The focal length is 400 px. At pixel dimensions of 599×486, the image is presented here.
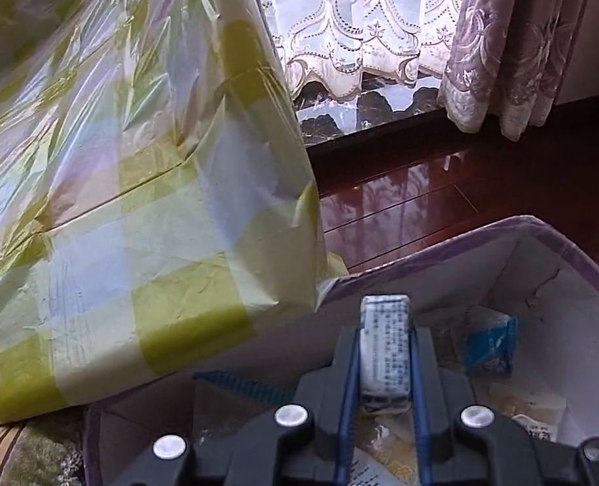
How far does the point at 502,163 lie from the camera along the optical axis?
3.633 ft

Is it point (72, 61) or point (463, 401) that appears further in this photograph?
point (72, 61)

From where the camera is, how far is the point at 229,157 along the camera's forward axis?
0.696ft

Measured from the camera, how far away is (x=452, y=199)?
3.384ft

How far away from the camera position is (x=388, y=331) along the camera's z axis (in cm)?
11.2

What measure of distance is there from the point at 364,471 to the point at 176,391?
4.76 inches

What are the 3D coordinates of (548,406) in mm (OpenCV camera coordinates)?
(180, 126, 240)

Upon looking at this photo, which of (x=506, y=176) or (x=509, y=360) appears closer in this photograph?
(x=509, y=360)

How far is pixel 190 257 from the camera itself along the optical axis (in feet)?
0.68

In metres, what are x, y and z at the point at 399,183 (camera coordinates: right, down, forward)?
(0.277, -0.168, 1.086)

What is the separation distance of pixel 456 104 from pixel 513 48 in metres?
0.23

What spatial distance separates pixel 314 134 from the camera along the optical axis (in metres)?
1.08

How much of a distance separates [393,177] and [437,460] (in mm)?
1087

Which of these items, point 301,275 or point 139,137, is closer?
point 301,275

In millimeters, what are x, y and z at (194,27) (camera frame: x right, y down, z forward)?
(-79, -145, 242)

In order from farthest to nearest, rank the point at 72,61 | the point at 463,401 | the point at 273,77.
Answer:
the point at 72,61 → the point at 273,77 → the point at 463,401

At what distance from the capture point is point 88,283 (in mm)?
208

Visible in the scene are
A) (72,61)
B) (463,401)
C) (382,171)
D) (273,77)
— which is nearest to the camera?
(463,401)

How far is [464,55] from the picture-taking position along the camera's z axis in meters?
0.87

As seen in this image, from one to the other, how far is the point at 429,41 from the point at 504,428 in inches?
45.31

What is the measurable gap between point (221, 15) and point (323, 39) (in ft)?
2.66

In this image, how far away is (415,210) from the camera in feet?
3.35

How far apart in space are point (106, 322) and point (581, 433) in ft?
1.09
